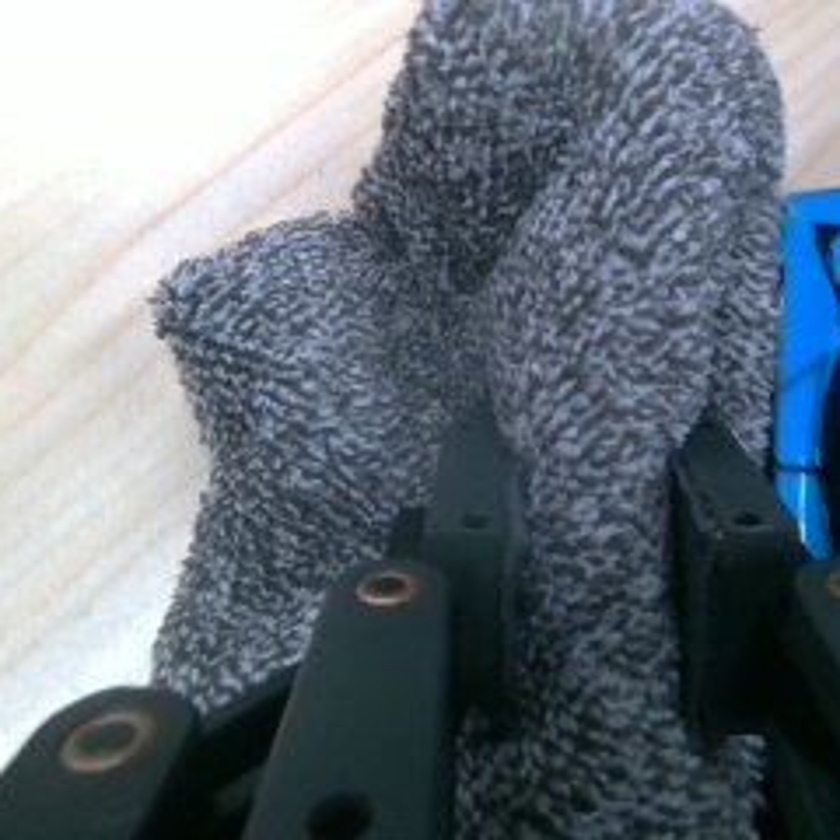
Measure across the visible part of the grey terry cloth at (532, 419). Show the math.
Actual size: about 7.2 cm
Endpoints: (197, 419), (764, 419)
Size in the image = 764 - 197 = 567 px
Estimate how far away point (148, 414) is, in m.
0.12
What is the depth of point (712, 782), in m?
0.07
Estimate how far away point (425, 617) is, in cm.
6.4
